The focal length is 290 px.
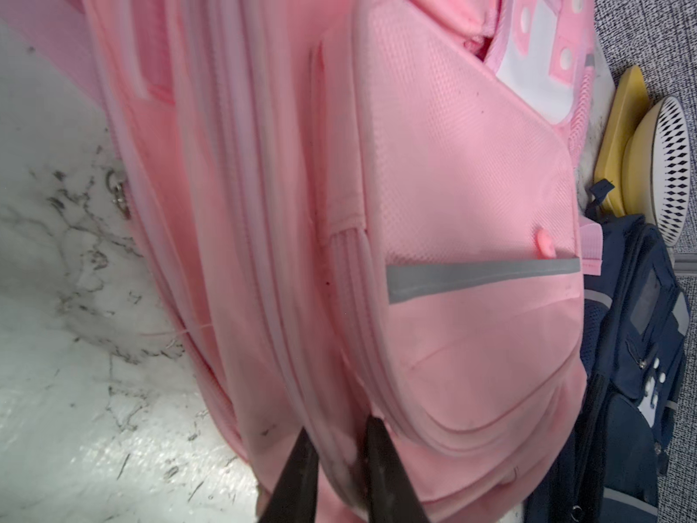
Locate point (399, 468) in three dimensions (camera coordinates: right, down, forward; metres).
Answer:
(0.012, 0.047, 0.071)

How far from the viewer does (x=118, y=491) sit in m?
0.12

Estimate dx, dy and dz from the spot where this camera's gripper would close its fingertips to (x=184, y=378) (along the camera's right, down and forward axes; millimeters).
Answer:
(-72, 0, 37)

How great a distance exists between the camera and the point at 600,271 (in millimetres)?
334

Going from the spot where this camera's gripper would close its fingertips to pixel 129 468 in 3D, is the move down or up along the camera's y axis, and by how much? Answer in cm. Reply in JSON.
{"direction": "down", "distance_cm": 3.3}

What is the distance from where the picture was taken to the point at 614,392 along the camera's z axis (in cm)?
34.6

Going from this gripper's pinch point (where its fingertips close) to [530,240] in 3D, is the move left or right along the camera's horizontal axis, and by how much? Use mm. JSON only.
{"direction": "right", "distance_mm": 107}

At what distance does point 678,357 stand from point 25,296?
2.456 ft

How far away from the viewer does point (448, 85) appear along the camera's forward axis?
120 mm

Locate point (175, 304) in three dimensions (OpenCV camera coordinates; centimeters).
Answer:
(-7.5, 1.7, 12.1)

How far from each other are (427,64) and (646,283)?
0.43 m

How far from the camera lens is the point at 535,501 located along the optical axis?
0.31 m

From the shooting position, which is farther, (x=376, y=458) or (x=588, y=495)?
(x=588, y=495)

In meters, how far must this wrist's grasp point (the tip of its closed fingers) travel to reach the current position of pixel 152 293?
0.09

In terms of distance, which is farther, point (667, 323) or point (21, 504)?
point (667, 323)

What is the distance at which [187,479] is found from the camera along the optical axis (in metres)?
0.13

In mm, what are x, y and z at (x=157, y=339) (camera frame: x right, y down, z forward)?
(-86, 33, 126)

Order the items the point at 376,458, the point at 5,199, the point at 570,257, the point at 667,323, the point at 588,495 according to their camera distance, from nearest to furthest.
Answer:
the point at 376,458 < the point at 5,199 < the point at 570,257 < the point at 588,495 < the point at 667,323

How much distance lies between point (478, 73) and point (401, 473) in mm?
149

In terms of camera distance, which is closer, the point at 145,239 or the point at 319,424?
the point at 319,424

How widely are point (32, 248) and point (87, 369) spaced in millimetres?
48

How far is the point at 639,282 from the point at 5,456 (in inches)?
21.07

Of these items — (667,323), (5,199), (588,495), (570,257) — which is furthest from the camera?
(667,323)

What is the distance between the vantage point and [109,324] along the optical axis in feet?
0.38

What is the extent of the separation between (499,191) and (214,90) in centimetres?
13.3

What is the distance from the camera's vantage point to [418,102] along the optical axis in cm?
10.8

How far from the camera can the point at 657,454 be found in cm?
45.7
